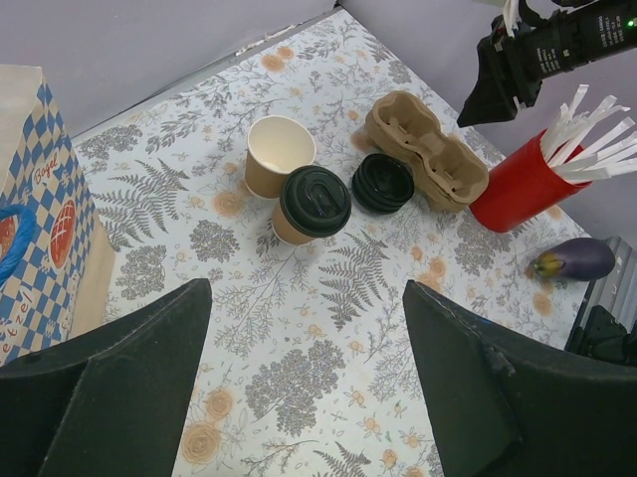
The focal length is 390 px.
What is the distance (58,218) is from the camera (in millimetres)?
261

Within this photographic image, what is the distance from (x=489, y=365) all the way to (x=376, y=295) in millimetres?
471

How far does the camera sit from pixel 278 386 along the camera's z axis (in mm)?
453

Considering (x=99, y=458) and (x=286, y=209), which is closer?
(x=99, y=458)

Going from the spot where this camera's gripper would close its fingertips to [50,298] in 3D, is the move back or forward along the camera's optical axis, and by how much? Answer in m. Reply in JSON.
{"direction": "forward", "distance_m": 0.112}

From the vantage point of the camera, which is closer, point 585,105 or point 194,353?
point 194,353

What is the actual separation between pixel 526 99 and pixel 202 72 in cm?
46.0

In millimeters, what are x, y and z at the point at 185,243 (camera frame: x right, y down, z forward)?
(-156, 2, 486)

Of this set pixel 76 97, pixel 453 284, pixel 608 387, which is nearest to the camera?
pixel 608 387

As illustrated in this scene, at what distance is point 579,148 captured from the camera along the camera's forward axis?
59.3 centimetres

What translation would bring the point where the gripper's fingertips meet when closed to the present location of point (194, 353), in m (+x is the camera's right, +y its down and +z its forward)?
(-0.038, 0.019, -0.019)

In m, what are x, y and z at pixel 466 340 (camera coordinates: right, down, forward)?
(0.036, 0.023, 0.091)

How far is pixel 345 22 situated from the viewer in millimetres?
779

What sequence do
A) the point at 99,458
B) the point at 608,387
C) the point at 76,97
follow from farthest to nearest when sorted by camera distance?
the point at 76,97
the point at 99,458
the point at 608,387

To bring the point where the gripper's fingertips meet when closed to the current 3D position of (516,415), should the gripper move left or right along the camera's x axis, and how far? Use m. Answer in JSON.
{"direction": "right", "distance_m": 0.038}

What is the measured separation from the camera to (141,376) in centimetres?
9.0

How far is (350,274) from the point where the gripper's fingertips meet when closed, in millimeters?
401

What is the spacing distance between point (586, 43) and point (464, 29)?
0.382 metres

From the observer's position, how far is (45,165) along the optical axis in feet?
0.787

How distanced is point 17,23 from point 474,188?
1.927 feet

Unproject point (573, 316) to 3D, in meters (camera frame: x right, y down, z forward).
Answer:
(0.448, 0.127, 0.658)

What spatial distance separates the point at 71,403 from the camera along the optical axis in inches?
2.52

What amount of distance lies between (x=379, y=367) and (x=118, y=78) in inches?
19.88

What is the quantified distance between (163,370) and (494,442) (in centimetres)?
8.0

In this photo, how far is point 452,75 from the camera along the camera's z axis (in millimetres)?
782

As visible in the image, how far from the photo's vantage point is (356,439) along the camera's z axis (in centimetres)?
45.7
